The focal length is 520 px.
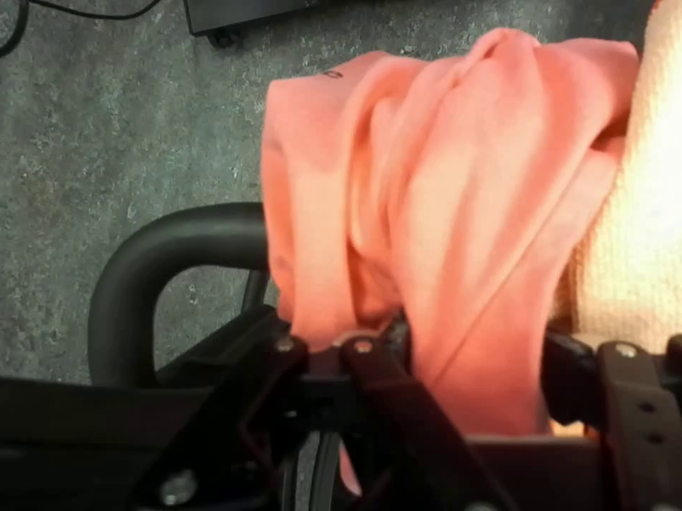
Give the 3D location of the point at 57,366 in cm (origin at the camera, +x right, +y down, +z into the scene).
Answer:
(-54.9, 21.6, 101.6)

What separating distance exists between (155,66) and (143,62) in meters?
0.023

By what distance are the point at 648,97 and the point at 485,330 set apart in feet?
0.232

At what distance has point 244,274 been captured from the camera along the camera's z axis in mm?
911

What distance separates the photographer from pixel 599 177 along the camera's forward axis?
0.423 feet

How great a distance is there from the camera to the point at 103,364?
0.212 m

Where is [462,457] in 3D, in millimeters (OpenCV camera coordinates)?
(19, 32, 81)

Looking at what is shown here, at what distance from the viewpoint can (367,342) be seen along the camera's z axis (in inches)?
5.01

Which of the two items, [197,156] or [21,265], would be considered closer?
[197,156]

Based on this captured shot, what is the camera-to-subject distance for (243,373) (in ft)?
0.373

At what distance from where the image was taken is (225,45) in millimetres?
844

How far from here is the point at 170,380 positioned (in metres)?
0.245

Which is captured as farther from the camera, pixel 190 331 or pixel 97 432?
pixel 190 331

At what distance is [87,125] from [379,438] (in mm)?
979

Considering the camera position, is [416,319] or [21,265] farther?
[21,265]

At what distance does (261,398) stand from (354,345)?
0.098 ft

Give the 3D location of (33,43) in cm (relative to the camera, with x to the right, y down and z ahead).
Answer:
(-54.7, -37.7, 93.3)

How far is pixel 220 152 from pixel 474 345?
0.818 metres

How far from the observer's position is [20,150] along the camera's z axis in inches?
38.18

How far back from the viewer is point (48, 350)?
1.016 metres

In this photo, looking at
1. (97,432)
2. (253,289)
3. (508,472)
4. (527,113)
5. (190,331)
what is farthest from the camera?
(190,331)

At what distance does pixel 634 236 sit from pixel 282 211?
0.305 feet

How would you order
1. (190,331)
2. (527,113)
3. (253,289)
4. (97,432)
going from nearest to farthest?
(527,113) < (97,432) < (253,289) < (190,331)
